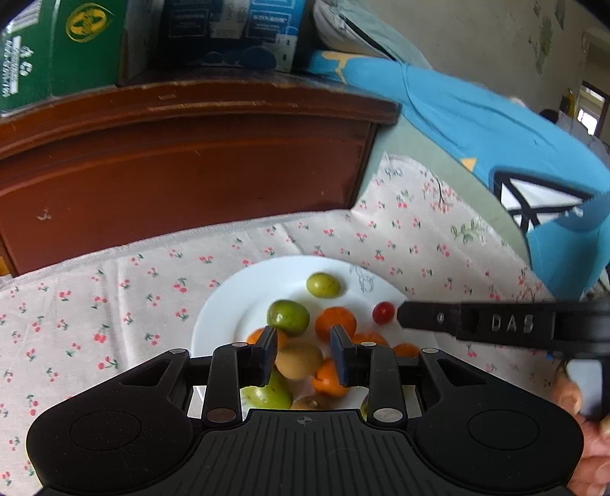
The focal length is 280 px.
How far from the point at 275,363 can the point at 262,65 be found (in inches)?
17.13

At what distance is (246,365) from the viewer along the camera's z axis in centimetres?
10.3

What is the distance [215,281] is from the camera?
0.257 metres

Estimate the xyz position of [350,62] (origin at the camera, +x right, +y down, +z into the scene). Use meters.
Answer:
(0.069, -0.311, 0.356)

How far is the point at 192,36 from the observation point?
31.9 cm

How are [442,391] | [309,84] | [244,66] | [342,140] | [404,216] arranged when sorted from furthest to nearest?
[244,66] > [404,216] > [342,140] > [309,84] > [442,391]

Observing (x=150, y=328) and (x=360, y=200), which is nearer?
(x=150, y=328)

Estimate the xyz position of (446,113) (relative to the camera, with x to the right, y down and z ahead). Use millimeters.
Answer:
(159, -168, 260)

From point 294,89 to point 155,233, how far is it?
0.197 m

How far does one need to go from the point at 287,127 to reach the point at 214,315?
193 millimetres

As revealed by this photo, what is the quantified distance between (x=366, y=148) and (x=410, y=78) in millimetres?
116

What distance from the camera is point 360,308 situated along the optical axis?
26.4cm

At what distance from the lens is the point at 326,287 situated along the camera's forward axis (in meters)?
0.252

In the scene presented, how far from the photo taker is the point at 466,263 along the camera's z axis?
0.932 ft

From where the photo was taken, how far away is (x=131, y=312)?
209 millimetres

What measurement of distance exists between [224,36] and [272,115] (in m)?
0.255

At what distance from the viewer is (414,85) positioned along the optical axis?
0.283m

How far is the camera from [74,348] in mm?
167

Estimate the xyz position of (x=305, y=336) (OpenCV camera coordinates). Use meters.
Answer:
(0.000, 0.060, 0.228)

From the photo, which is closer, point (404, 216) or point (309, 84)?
point (309, 84)

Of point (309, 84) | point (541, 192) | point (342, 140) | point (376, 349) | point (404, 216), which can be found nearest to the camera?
point (376, 349)

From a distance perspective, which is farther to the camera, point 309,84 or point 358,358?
point 309,84

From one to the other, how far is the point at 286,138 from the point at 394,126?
0.155 m
